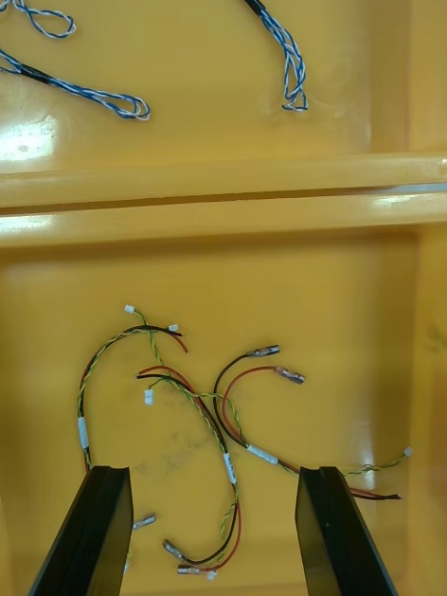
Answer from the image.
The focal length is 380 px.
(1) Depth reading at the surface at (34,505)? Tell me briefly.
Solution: 266 mm.
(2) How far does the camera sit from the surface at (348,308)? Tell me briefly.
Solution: I'd say 252 mm.
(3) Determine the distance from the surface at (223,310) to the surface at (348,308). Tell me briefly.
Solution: I get 84 mm.
